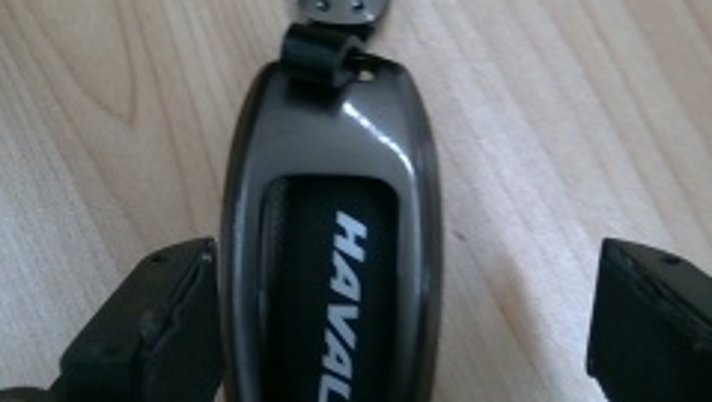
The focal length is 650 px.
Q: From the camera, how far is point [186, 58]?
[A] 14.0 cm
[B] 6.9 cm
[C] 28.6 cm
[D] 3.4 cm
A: A
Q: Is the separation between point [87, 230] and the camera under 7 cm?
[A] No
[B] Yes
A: A
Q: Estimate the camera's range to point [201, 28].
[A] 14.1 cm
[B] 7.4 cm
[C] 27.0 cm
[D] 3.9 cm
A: A
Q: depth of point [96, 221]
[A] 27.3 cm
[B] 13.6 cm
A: B
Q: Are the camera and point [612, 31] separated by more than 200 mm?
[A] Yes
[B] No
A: B
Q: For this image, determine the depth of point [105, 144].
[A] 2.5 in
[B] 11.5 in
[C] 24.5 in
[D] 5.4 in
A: D
